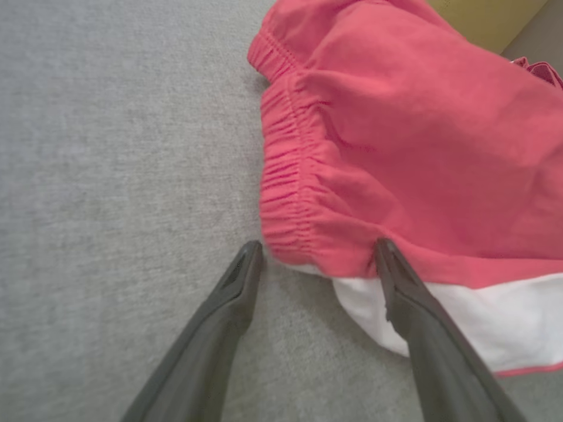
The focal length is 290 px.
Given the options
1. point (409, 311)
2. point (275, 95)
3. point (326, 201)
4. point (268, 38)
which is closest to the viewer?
point (409, 311)

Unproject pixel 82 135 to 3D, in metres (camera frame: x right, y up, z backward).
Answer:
(-0.073, 0.028, -0.114)

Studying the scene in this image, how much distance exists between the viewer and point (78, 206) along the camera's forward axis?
3.88 inches

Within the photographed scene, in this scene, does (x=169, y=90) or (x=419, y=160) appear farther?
(x=169, y=90)

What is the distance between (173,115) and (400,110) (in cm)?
9.5

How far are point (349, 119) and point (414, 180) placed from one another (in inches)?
1.38

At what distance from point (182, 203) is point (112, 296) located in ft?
0.124

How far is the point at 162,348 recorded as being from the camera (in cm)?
8.4

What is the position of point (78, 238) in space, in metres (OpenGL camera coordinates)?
(-0.061, -0.008, -0.093)

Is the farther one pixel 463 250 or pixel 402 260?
pixel 463 250

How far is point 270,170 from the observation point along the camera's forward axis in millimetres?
105

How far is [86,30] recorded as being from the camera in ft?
0.490

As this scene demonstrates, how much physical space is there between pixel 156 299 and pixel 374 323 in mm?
71

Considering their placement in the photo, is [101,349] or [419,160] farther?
[419,160]

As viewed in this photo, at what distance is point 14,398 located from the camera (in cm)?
7.0

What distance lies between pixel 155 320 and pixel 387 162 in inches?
3.77

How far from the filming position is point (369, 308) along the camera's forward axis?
0.314ft

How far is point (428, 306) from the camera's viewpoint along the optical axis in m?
0.069

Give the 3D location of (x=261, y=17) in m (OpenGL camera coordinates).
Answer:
(-0.015, 0.146, -0.222)

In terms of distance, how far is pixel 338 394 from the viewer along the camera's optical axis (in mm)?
91

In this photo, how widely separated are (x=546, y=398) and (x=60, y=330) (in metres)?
0.202

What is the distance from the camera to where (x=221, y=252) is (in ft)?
0.340

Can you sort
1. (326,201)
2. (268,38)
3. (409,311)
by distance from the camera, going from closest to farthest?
(409,311), (326,201), (268,38)
